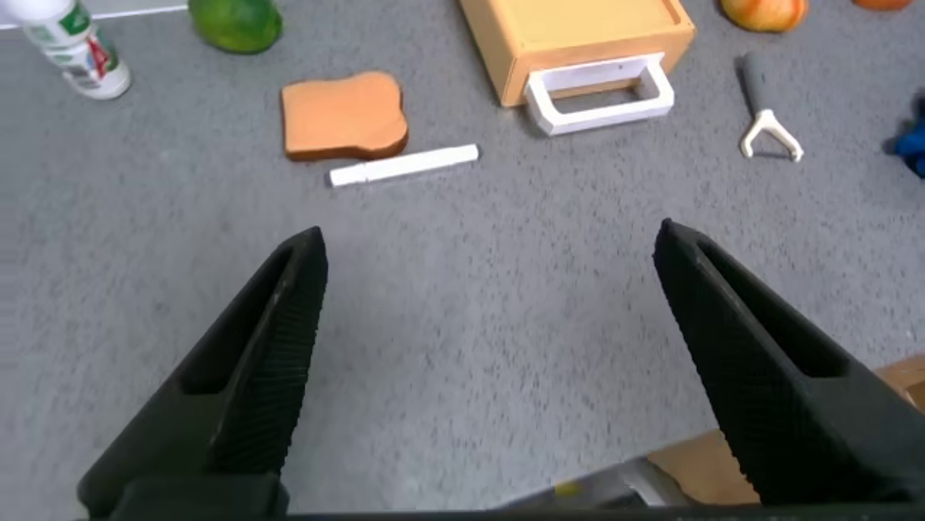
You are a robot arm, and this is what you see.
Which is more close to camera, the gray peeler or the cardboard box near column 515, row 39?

the cardboard box

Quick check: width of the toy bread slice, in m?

0.111 metres

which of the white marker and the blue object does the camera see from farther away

the blue object

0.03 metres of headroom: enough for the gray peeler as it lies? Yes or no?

yes

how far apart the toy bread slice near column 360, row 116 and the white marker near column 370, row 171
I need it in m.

0.056 metres

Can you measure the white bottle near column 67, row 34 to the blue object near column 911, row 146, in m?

0.831 metres

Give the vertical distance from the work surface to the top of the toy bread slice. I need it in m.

0.023 metres

